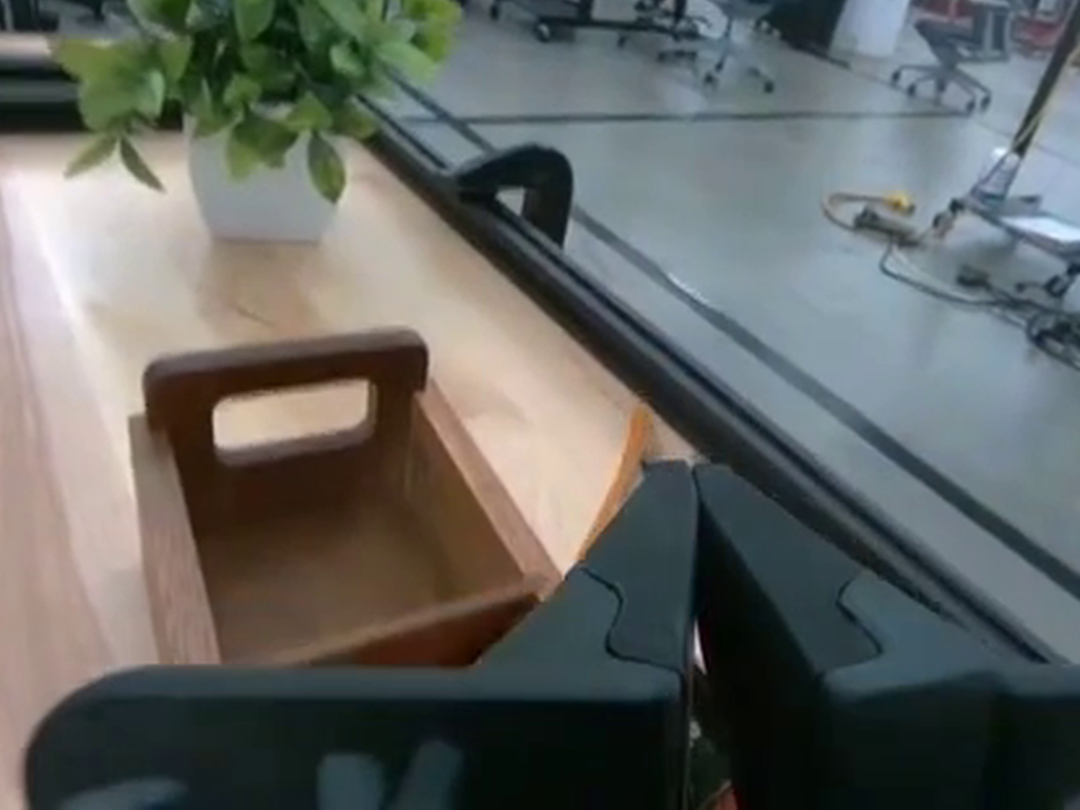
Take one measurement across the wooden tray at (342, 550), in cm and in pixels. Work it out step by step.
Physical span ≈ 7.9 cm
Edges: (142, 529), (501, 489)
Span in pixels = √((501 - 142)² + (529 - 489)²) = 361 px
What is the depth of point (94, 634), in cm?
20.7
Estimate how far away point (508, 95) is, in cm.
365.8
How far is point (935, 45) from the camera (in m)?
4.493
